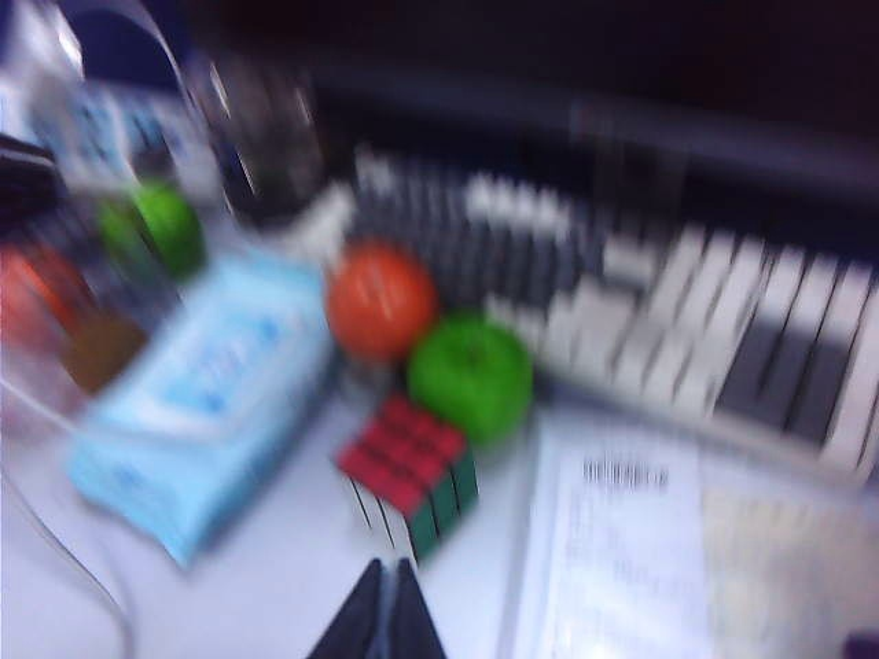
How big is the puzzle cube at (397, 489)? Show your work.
Physical size ≈ 7.6 cm
Opposite edges: (367, 524), (452, 427)
Size in pixels = √((452 - 367)² + (524 - 427)²) = 129 px
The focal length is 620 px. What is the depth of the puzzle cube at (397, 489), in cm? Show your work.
Depth = focal length · physical size / size in pixels = 620 · 7.6 / 129 = 36.5 cm
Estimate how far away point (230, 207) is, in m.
0.622
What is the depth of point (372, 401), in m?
0.440
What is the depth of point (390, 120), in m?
0.564
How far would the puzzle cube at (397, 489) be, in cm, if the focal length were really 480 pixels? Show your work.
Depth = focal length · physical size / size in pixels = 480 · 7.6 / 129 = 28.3 cm
